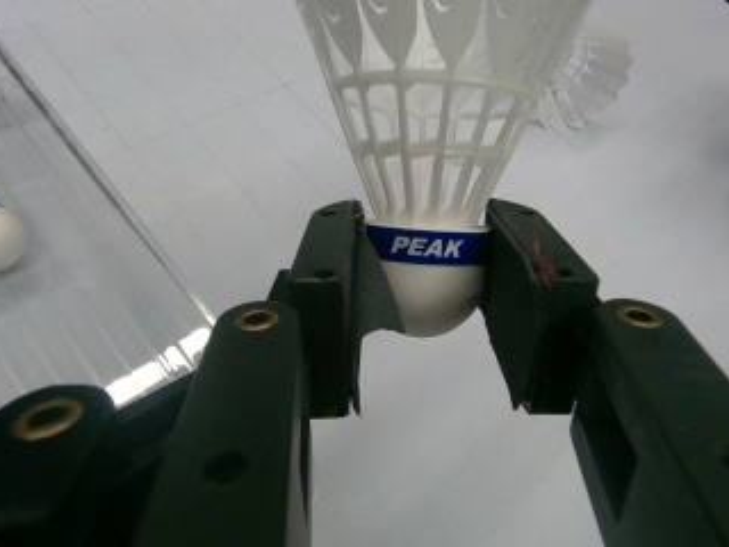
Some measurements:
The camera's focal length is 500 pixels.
Q: nearer the camera? the spot at pixel (351, 343) or the spot at pixel (279, 231)
A: The spot at pixel (351, 343)
Q: camera distance: the spot at pixel (411, 272) less than the spot at pixel (272, 90)? Return a boolean.
A: True
Q: The spot at pixel (101, 165) is it farther from camera than the spot at pixel (331, 513)? Return a boolean.
A: True
Q: So how far away from us is the spot at pixel (351, 235) in this picture?
A: 9.3cm
Q: The spot at pixel (331, 513) from the spot at pixel (351, 235), distance?
A: 12.7cm
